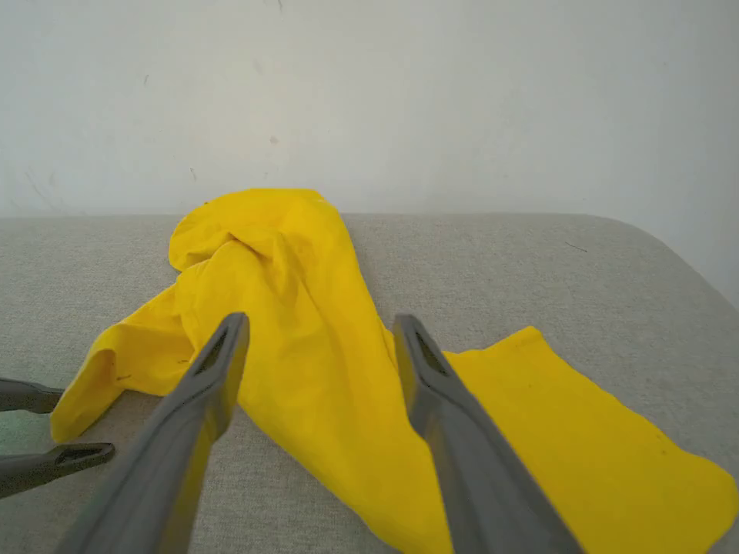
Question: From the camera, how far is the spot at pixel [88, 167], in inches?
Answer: About 20.2 inches

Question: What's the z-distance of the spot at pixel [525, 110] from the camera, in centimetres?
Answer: About 49.4 centimetres

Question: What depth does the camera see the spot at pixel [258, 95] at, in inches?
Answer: About 18.2 inches

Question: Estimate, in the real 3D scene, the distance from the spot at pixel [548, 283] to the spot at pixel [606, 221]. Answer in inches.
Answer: About 8.0 inches

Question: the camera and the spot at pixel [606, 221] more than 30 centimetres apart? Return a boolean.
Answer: True

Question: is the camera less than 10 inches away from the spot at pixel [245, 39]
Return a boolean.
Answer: False

